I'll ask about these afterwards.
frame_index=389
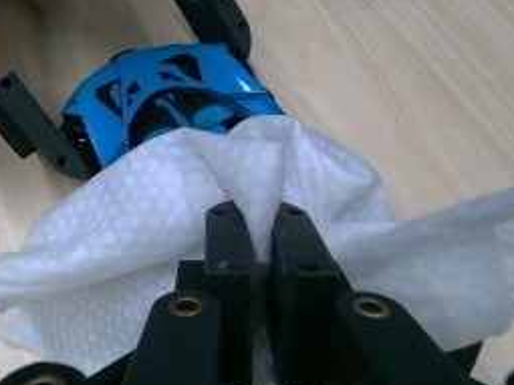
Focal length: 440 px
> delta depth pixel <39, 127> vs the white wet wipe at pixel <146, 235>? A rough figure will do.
3 cm
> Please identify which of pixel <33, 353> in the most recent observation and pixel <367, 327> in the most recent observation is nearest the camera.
pixel <367, 327> in the most recent observation
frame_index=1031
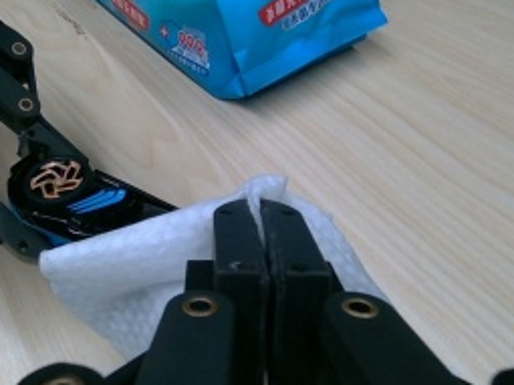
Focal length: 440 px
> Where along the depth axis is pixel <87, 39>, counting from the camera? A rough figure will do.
30 cm
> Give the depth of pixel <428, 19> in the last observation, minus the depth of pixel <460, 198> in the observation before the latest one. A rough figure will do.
16 cm
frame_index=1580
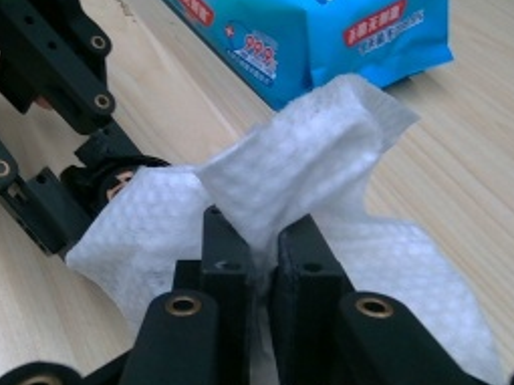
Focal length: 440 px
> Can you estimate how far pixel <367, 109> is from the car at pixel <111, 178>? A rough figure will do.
8 cm
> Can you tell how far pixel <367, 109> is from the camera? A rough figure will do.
10 cm
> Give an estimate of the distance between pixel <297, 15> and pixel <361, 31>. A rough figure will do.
4 cm
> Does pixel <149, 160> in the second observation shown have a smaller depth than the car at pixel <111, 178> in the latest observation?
no
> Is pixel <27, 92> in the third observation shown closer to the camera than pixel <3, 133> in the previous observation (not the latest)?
yes
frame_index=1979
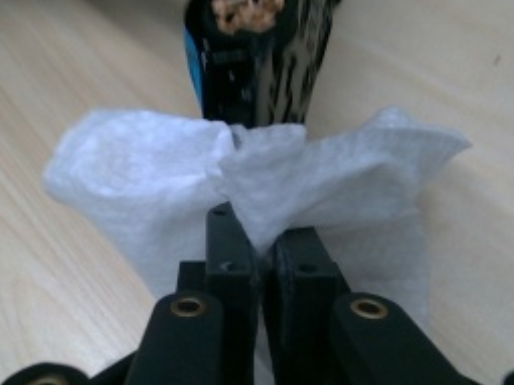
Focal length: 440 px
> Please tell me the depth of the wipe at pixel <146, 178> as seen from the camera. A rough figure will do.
10 cm
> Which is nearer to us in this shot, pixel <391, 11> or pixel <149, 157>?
pixel <149, 157>
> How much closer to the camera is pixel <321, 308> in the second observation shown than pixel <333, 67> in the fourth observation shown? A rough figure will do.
10 cm
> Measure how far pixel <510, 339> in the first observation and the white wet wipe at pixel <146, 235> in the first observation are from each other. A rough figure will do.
12 cm
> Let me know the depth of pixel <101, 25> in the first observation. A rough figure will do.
19 cm
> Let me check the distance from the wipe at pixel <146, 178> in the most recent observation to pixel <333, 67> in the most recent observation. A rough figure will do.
10 cm
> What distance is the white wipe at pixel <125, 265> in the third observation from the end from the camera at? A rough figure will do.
9 cm
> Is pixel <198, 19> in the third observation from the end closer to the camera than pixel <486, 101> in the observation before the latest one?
yes
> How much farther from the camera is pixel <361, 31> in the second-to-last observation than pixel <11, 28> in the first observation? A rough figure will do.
5 cm
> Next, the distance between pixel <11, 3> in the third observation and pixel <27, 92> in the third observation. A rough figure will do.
4 cm
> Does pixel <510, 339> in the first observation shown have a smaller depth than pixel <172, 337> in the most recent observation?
no
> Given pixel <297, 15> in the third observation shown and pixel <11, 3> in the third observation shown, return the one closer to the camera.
pixel <11, 3> in the third observation shown
